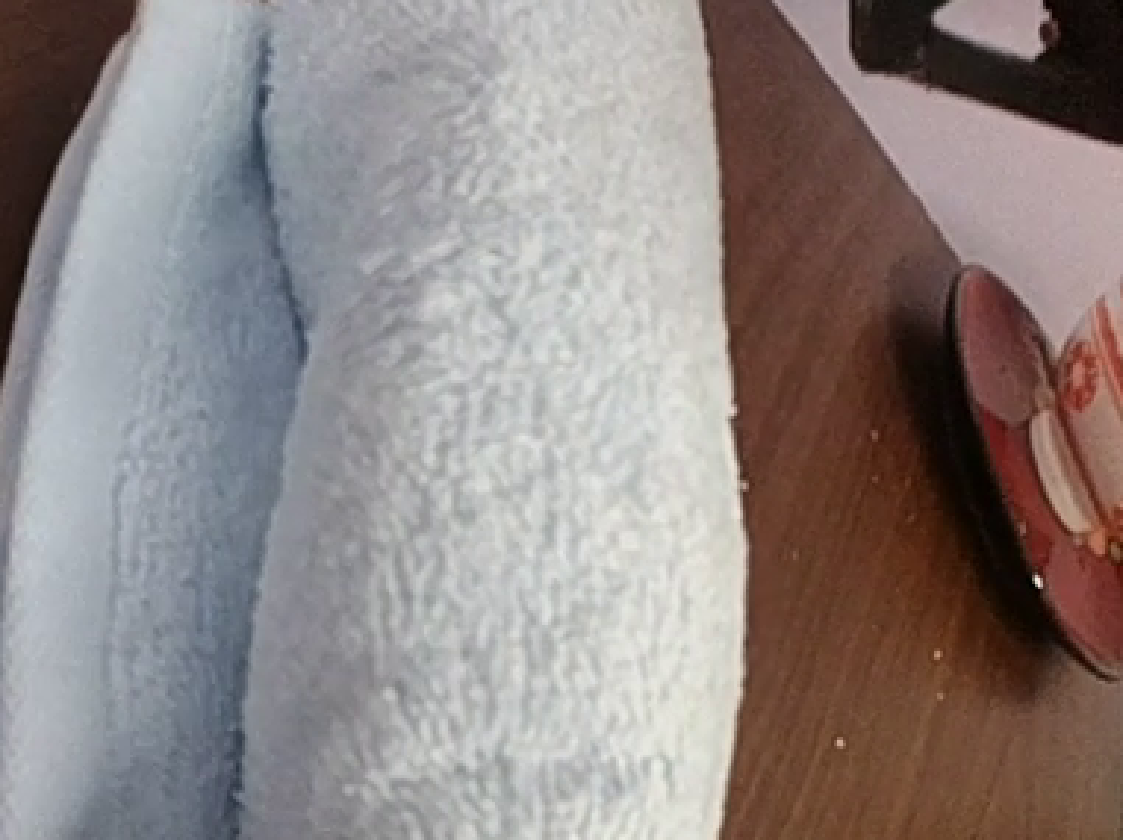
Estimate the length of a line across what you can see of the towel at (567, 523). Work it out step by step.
Real span ≈ 4.6 cm
Endpoints: (275, 513), (741, 530)
Span in pixels = sqrt((741 - 275)^2 + (530 - 513)^2) = 466 px
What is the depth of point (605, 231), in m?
0.10
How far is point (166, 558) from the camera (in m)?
0.11
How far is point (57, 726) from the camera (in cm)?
9.3
